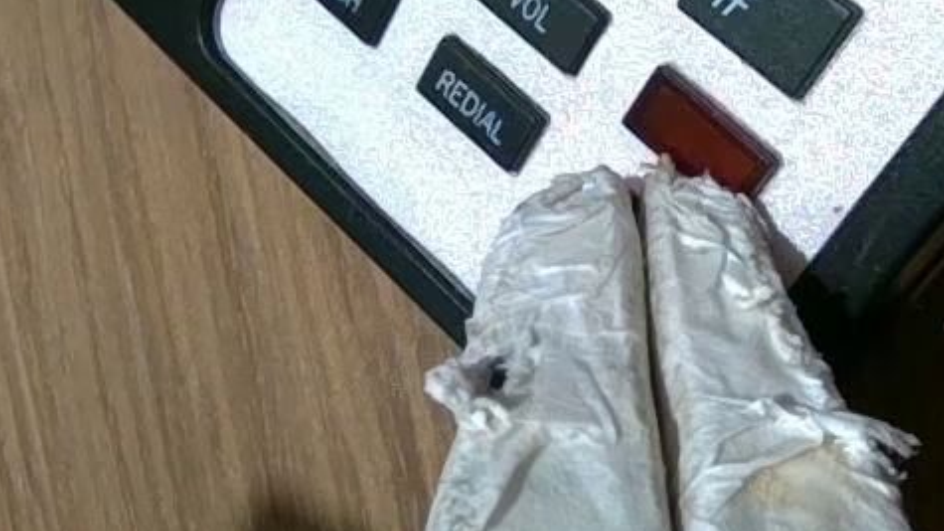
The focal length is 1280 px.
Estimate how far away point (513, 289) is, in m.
0.10
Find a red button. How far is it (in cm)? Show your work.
Pixel: (672, 114)
Endpoints: (640, 91), (758, 186)
Size in pixels = sqrt((758 - 640)**2 + (186 - 91)**2) = 151 px
True size ~ 1.5 cm
Depth = focal length * true size / size in pixels = 1280 * 1.5 / 151 = 12.7 cm
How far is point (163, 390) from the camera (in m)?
0.21
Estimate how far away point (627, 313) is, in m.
0.10
